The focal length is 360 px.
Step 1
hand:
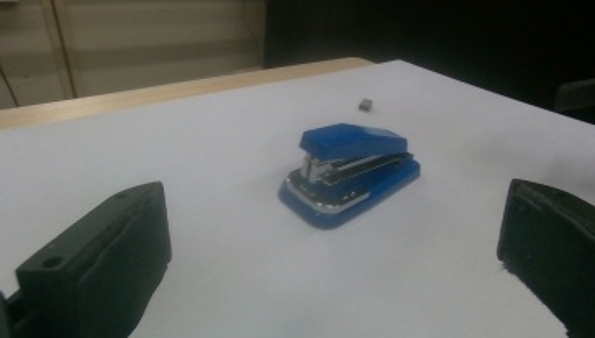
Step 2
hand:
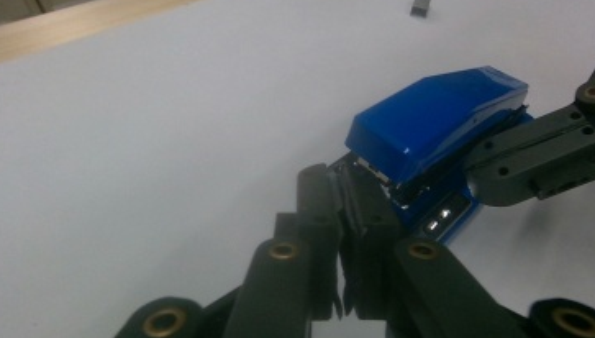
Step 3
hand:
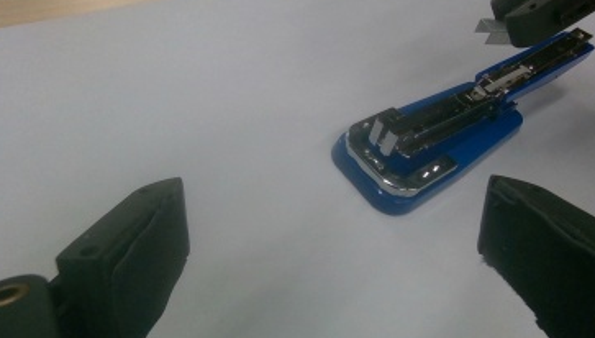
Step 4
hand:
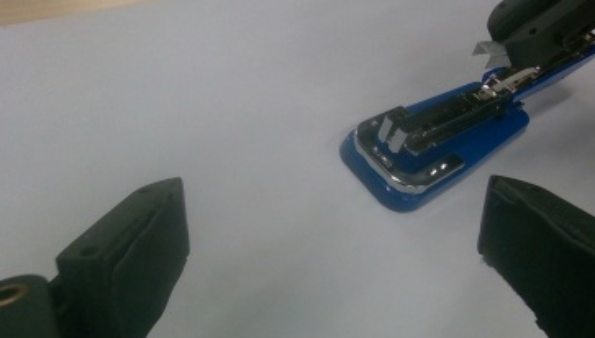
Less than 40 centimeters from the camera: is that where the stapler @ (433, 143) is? Yes.
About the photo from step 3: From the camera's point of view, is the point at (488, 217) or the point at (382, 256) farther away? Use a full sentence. Comparing the point at (382, 256) with the point at (488, 217), the object at greater depth is the point at (382, 256).
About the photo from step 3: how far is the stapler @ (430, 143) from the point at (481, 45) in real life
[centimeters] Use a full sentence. The distance from the point at (481, 45) to the stapler @ (430, 143) is 18.0 centimeters.
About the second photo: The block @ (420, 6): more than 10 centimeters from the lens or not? Yes.
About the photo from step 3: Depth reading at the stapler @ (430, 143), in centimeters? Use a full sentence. From where the picture was taken, the stapler @ (430, 143) is about 19.0 centimeters away.
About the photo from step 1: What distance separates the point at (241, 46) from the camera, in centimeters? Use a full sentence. From where the picture was taken, the point at (241, 46) is about 182.0 centimeters away.
